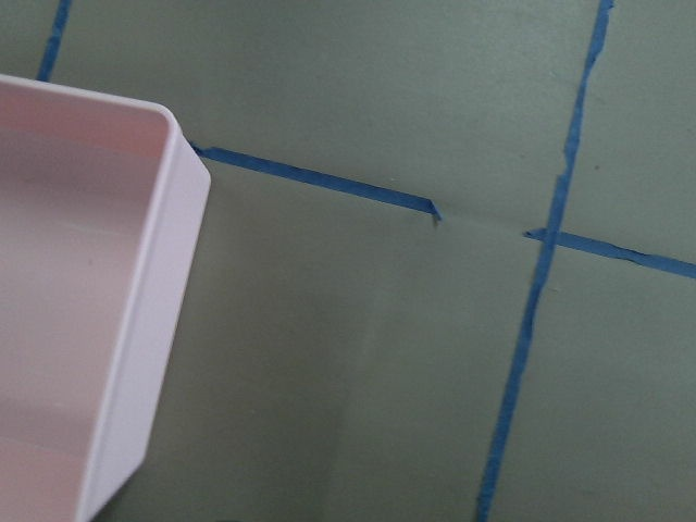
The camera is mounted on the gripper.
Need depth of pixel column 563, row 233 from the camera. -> around 37.0 cm
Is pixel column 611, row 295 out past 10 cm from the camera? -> yes
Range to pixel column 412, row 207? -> around 37.3 cm
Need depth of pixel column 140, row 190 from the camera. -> around 37.5 cm
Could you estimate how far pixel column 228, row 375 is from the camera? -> around 36.7 cm
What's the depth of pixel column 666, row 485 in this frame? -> around 35.7 cm
